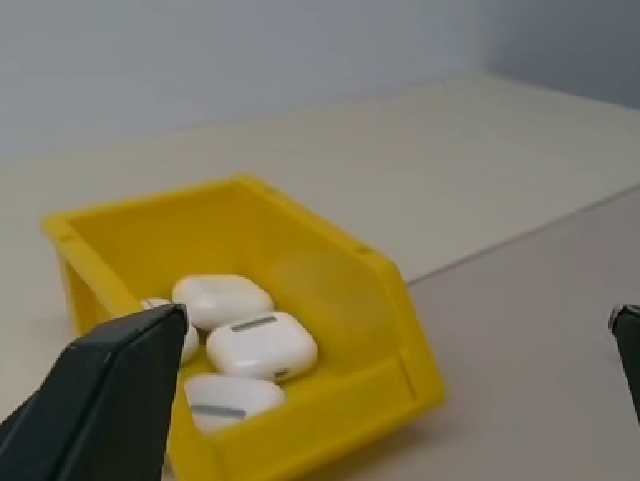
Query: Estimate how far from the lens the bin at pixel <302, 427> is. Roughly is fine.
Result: 0.23m, roughly.
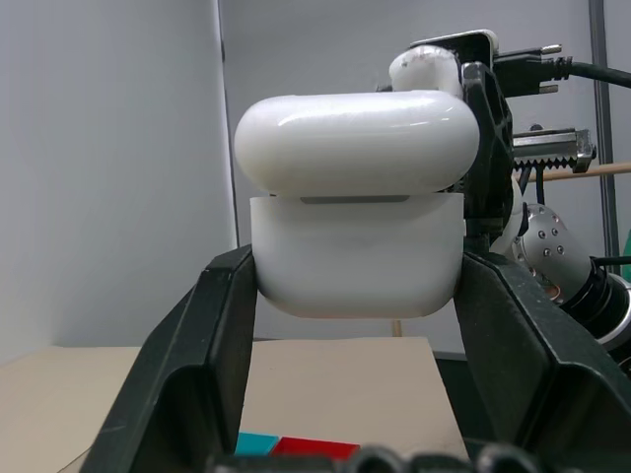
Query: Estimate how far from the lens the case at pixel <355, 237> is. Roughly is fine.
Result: 0.09m, roughly.
